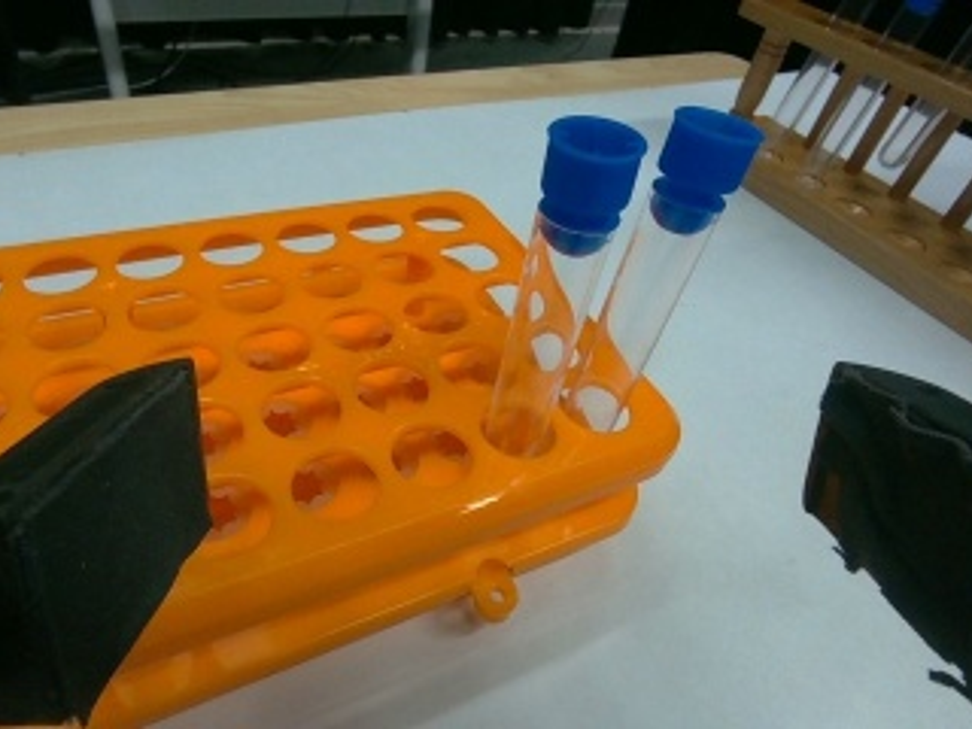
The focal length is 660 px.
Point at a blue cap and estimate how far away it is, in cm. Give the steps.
Position in the image: (715, 141)
Endpoints: (682, 231), (724, 114)
Apparent span = √((724 − 682)² + (231 − 114)²) = 124 px
Physical span ≈ 2.2 cm
Distance from the camera = focal length × physical span / apparent span = 660 × 2.2 / 124 = 11.7 cm
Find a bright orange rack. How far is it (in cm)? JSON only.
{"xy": [323, 305], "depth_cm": 17.9}
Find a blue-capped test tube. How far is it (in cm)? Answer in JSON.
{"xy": [596, 147], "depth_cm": 11.0}
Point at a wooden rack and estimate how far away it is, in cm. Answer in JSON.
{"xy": [964, 274], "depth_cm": 30.8}
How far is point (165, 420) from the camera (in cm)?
7.9
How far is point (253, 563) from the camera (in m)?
0.123
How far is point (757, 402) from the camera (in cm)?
24.6
